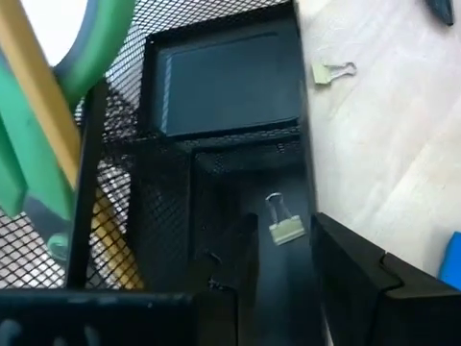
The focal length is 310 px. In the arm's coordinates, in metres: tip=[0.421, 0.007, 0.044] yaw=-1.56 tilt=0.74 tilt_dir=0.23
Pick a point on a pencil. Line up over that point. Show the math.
Pencil: at (44, 114)
Spot straight below the gripper: (289, 249)
Error right in the picture ≈ -0.048 m
Error up in the picture ≈ 0.018 m
Picture right, in the arm's axes = (cos(yaw), sin(yaw)) = (cos(-1.56), sin(-1.56)) = (0.011, -1.000)
Picture up, in the arm's axes = (-sin(yaw), cos(yaw)) = (1.000, 0.011)
Move = error right × picture right + error up × picture up = -0.048 × (0.011, -1.000) + 0.018 × (1.000, 0.011) = (0.017, 0.048) m
Target = tip + move = (0.421, 0.007) + (0.017, 0.048) = (0.438, 0.055) m
Length of the move = √(0.017² + 0.048²) = 0.051 m
Lined up already (within 0.02 m)? 0.051 ≥ 0.02, so no
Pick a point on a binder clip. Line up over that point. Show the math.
Binder clip: at (285, 229)
Spot straight below the gripper: (289, 249)
Error right in the picture ≈ -0.001 m
Error up in the picture ≈ 0.009 m
Picture right, in the arm's axes = (cos(yaw), sin(yaw)) = (cos(-1.56), sin(-1.56)) = (0.011, -1.000)
Picture up, in the arm's axes = (-sin(yaw), cos(yaw)) = (1.000, 0.011)
Move = error right × picture right + error up × picture up = -0.001 × (0.011, -1.000) + 0.009 × (1.000, 0.011) = (0.009, 0.001) m
Target = tip + move = (0.421, 0.007) + (0.009, 0.001) = (0.430, 0.008) m
Length of the move = √(0.009² + 0.001²) = 0.009 m
Lined up already (within 0.02 m)? 0.009 < 0.02, so yes
